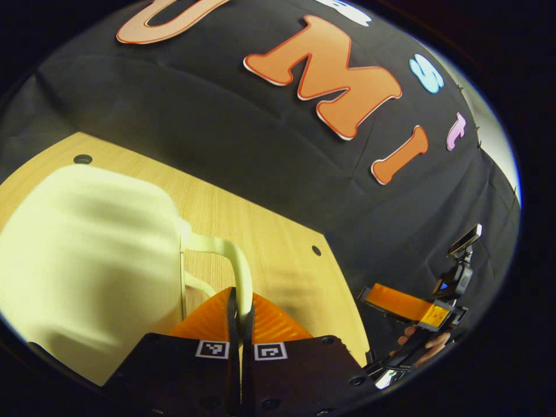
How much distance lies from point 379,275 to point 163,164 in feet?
3.029

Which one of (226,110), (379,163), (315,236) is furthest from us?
(315,236)

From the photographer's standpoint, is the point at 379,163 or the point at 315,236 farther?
the point at 315,236

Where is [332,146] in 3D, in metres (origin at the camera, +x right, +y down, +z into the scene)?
(0.171, -0.209, 0.520)

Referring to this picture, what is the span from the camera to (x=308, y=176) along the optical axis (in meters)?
0.604

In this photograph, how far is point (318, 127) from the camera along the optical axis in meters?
0.464

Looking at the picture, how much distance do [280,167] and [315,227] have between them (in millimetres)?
413

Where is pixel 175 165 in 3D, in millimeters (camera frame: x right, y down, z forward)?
(-310, -154, 495)

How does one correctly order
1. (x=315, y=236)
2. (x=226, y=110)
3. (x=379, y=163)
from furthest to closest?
1. (x=315, y=236)
2. (x=379, y=163)
3. (x=226, y=110)

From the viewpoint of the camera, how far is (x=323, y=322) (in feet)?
1.465

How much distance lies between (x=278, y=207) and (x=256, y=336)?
644mm

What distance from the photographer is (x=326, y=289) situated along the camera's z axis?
59.4cm

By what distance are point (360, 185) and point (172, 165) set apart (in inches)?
26.25

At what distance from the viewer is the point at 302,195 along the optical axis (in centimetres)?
67.4

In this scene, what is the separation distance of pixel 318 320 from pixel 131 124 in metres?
0.842

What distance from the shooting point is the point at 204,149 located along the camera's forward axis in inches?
18.65

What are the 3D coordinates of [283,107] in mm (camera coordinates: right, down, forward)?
(27, -290, 409)

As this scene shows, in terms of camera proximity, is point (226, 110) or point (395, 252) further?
point (395, 252)

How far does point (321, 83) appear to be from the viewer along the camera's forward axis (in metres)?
0.352

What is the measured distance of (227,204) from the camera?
583 mm

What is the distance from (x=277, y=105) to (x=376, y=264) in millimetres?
716

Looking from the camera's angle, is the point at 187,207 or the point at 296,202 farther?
the point at 296,202

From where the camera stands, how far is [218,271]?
15.21 inches
